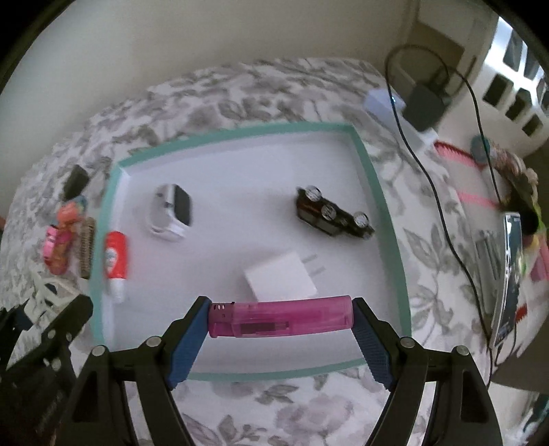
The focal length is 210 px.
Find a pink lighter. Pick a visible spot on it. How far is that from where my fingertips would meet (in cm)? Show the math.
Where the fingertips would meet: pixel (279, 299), depth ~ 12.9 cm
Pink lighter: pixel (279, 317), depth ~ 10.4 cm
Ahead = object depth - fingertip depth = 10.4 - 12.9 = -2.5 cm
Right of the fingertips ~ 0.0 cm
Down from the fingertips ~ 0.3 cm
Straight-line distance = sqrt(ahead**2 + right**2 + down**2) = sqrt((-2.5)**2 + 0.0**2 + 0.3**2) = 2.5 cm
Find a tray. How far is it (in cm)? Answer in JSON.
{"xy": [391, 238], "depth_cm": 16.6}
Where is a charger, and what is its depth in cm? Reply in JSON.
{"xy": [279, 279], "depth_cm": 15.3}
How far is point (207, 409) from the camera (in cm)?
14.4
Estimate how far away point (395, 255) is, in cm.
16.2
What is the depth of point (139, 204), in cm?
21.0
